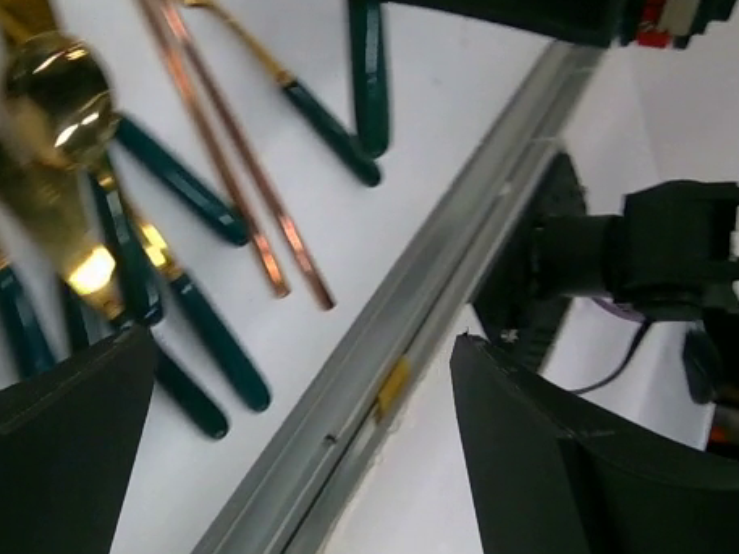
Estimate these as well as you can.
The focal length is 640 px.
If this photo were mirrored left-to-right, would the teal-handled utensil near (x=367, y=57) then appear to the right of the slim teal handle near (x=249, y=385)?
no
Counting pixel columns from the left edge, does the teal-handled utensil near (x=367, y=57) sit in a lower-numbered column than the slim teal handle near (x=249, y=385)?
no
